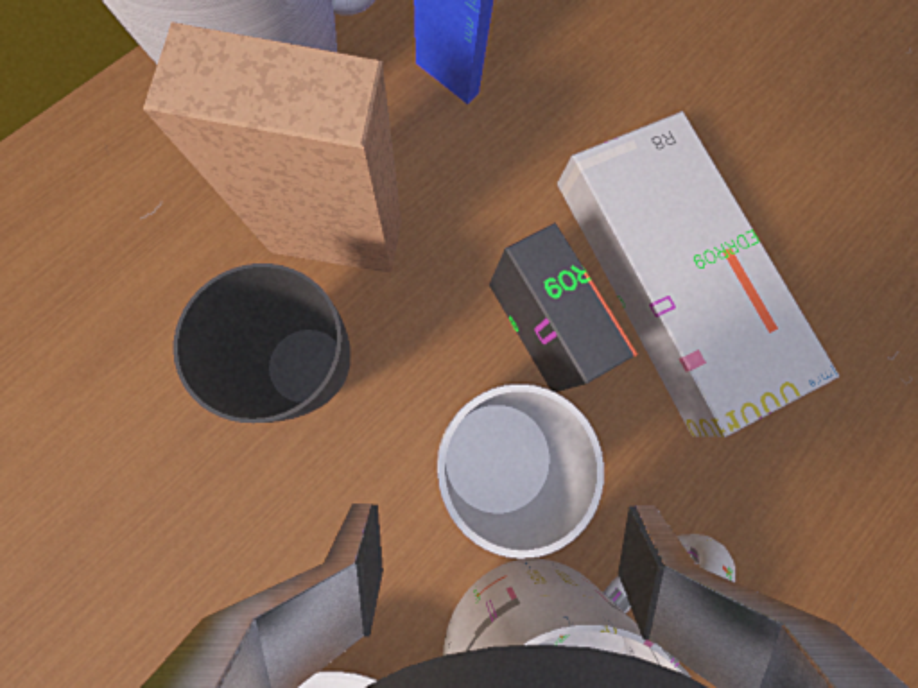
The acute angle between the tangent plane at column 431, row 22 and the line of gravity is 0°.
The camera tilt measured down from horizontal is 79°.
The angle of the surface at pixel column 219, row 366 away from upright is 6°.
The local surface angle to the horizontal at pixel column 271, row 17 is 87°.
